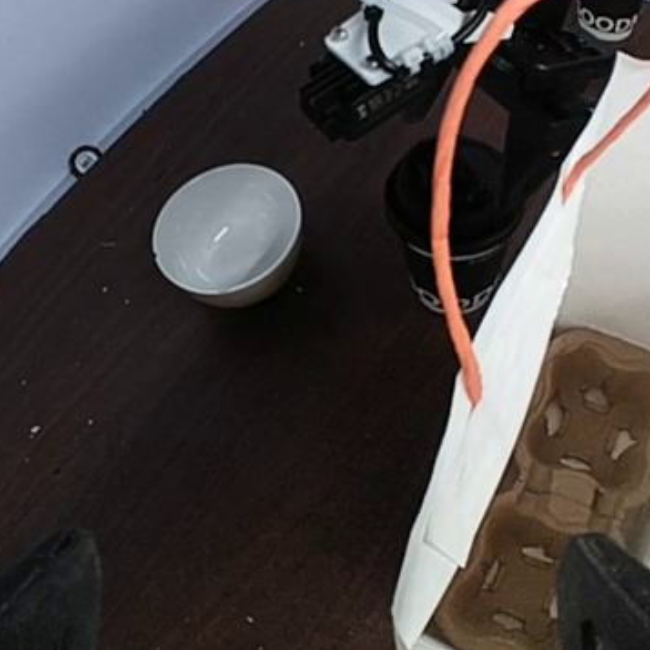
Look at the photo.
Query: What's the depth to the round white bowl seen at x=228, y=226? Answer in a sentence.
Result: The round white bowl seen at x=228, y=226 appears at a camera distance of 49.8 cm.
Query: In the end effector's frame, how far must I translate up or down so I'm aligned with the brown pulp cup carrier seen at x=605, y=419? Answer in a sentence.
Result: The up/down move of the end effector in its own frame that lines it up with the brown pulp cup carrier seen at x=605, y=419 is 17.2 cm down.
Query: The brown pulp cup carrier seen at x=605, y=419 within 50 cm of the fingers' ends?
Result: yes
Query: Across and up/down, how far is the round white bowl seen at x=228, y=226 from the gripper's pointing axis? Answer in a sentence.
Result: To center the round white bowl seen at x=228, y=226 on the tool axis, the gripper moves 8.4 cm to the left and 9.8 cm down.
